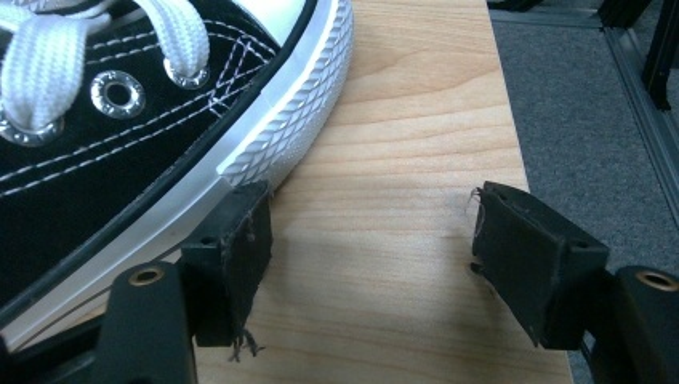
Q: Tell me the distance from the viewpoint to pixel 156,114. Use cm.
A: Pixel 156,114 is at a depth of 9.9 centimetres.
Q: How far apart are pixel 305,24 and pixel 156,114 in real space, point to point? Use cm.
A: Measured point to point, pixel 305,24 and pixel 156,114 are 5.1 centimetres apart.
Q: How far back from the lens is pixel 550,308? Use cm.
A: From where the picture was taken, pixel 550,308 is about 6.8 centimetres away.
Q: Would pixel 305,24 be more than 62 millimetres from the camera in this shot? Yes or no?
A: yes
